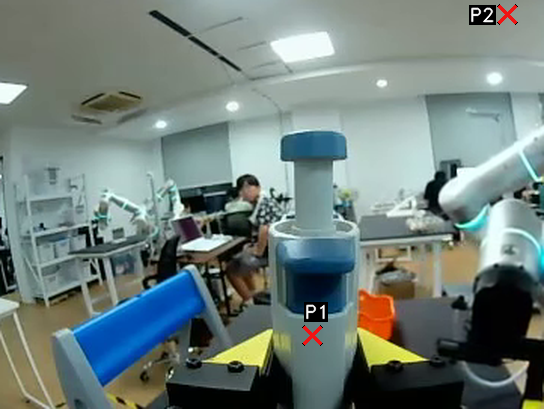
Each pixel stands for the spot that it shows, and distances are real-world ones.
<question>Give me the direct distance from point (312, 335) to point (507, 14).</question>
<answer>351 centimeters</answer>
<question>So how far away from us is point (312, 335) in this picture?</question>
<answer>7 centimeters</answer>
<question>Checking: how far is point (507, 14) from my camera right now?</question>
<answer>205 centimeters</answer>
